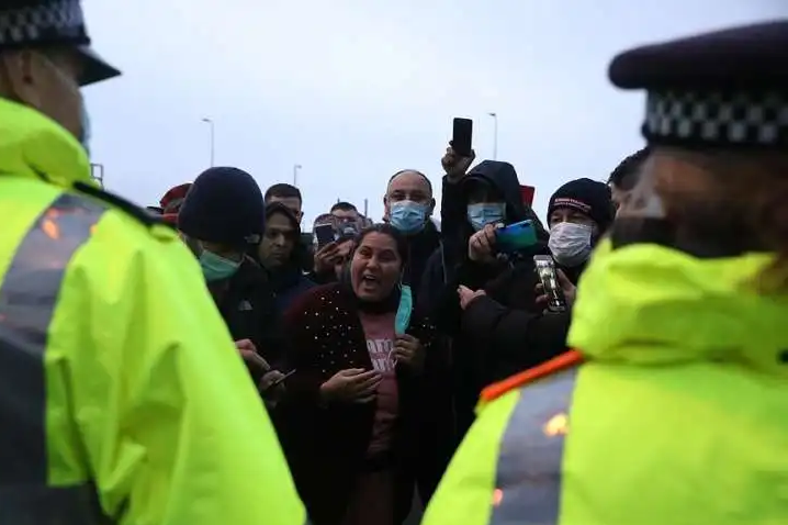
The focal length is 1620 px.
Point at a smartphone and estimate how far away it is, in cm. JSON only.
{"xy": [550, 282], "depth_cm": 449.0}
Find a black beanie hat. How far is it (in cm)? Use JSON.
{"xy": [223, 208], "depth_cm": 442.5}
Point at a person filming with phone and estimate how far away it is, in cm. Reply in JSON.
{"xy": [480, 264], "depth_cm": 484.0}
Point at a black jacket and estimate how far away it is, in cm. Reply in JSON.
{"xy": [504, 305], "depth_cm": 458.1}
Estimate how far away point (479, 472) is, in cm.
256.5
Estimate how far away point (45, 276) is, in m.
2.63
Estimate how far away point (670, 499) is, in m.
2.47
